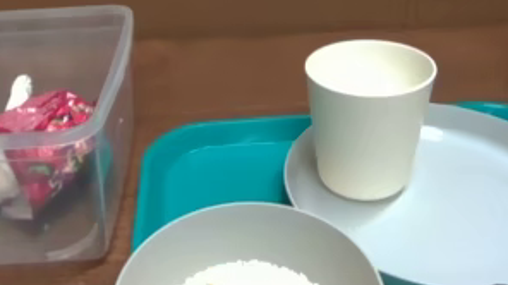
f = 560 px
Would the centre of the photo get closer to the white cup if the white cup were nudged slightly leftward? Yes.
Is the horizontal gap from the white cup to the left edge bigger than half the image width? Yes.
